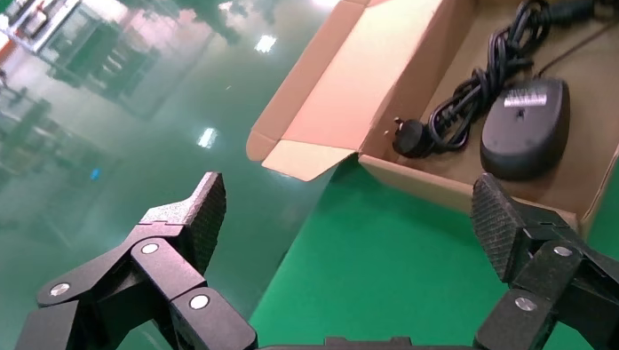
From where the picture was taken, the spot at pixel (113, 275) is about 10.4 centimetres away.
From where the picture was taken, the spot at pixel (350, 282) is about 34.8 centimetres away.
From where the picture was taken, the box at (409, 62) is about 37.4 centimetres away.
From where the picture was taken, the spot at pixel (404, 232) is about 33.9 centimetres away.
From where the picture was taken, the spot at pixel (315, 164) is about 38.8 centimetres away.
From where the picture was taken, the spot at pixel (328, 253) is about 37.3 centimetres away.
